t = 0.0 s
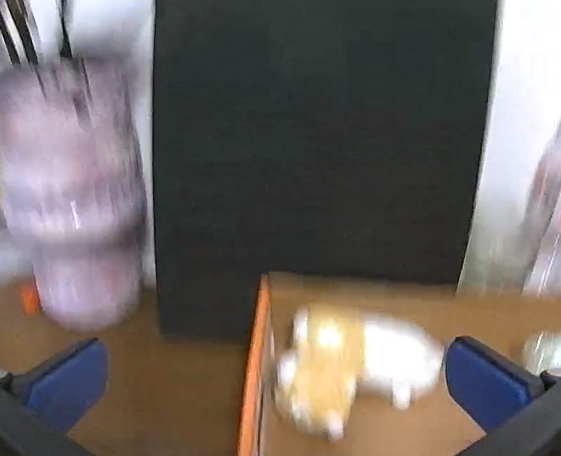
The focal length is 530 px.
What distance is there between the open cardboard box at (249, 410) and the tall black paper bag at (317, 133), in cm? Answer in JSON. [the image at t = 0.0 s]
{"estimate_cm": 20.2}
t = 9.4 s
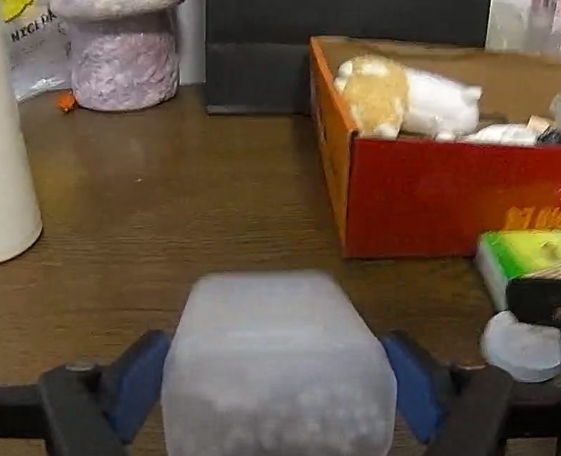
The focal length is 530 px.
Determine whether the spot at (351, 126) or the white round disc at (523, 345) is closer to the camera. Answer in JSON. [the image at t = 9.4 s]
{"estimate": "white round disc at (523, 345)"}
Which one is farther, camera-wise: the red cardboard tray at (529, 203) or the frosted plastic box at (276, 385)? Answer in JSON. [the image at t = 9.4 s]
{"estimate": "red cardboard tray"}
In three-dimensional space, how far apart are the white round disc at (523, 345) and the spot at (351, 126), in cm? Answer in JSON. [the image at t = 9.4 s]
{"estimate_cm": 13.0}
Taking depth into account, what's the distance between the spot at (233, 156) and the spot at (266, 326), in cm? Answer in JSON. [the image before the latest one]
{"estimate_cm": 12.8}
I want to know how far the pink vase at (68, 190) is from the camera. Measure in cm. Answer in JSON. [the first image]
{"estimate_cm": 40.1}
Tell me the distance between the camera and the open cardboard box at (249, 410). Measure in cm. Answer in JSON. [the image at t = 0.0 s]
{"estimate_cm": 30.3}
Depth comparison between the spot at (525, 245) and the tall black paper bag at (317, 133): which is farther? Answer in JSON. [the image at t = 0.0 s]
{"estimate": "spot at (525, 245)"}
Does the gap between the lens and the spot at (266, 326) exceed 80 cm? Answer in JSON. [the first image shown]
{"estimate": false}
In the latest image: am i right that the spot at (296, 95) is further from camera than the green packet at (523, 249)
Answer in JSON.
{"estimate": true}
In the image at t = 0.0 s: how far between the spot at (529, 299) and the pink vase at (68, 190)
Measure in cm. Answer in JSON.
{"estimate_cm": 39.6}
